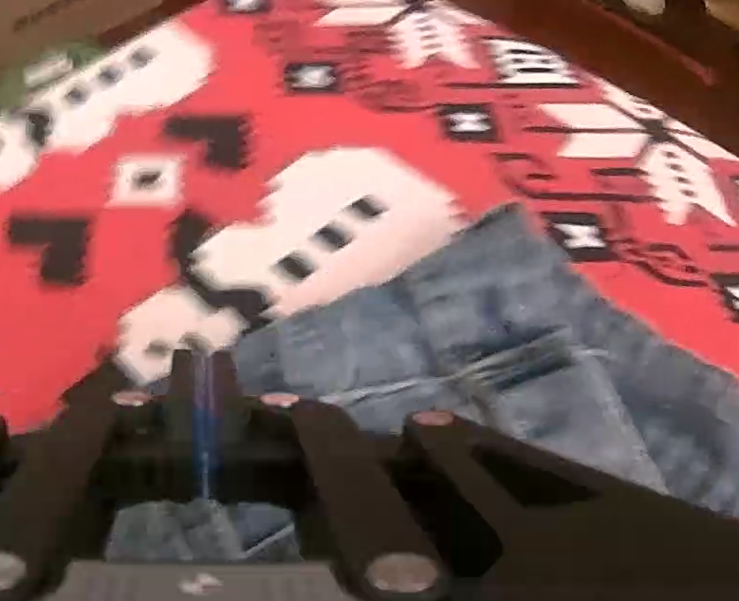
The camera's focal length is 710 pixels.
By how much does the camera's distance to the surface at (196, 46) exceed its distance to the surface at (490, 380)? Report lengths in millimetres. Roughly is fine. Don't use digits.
one hundred eleven millimetres
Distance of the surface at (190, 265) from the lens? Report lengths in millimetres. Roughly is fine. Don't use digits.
two hundred twenty-six millimetres
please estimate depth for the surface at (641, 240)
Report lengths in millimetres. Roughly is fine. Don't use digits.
two hundred forty-four millimetres
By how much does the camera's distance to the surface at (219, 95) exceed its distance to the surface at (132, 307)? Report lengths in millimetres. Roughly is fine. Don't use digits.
sixty-two millimetres
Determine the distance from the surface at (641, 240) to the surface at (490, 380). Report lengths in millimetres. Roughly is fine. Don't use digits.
ninety-eight millimetres
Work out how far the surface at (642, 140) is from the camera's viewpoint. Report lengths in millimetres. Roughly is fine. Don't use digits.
two hundred seventy-four millimetres
